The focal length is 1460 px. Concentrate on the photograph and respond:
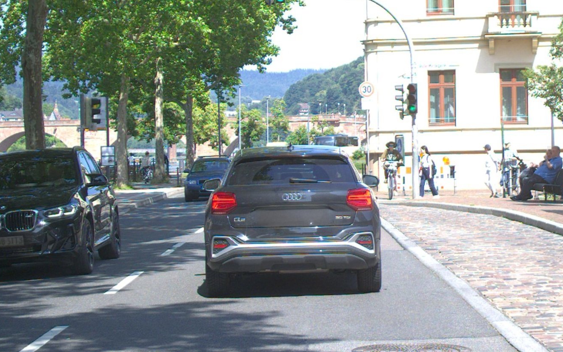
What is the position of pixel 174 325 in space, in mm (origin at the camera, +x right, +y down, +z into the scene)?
(-908, 1265, 12432)

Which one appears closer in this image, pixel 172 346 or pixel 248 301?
pixel 172 346

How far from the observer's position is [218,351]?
10815 millimetres

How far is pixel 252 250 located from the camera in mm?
13761

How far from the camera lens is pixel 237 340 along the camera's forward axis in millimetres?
11398

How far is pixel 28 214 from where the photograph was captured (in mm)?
18419

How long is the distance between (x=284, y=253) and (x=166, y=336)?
2.14 m

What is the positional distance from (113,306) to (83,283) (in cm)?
333

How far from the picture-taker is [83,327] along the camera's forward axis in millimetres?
12573

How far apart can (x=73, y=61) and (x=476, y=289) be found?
49.8 meters

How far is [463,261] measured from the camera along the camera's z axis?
59.2ft

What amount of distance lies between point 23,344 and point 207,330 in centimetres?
151

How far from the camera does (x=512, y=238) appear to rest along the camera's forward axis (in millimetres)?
21817

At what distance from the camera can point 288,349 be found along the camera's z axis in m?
10.7

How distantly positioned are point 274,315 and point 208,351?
7.53 ft

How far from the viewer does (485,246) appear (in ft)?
65.9

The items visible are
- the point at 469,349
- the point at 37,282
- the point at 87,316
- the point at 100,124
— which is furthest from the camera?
the point at 100,124

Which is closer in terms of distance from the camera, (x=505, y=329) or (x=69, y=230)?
(x=505, y=329)

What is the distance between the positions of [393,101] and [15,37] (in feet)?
54.0

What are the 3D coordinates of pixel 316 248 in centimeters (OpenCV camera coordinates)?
(33, 68, 1372)

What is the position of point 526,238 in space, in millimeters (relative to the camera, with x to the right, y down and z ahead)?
(3688, 937, 21873)

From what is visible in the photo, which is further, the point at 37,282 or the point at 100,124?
the point at 100,124

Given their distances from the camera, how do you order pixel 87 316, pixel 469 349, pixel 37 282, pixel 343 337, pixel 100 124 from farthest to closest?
pixel 100 124, pixel 37 282, pixel 87 316, pixel 343 337, pixel 469 349
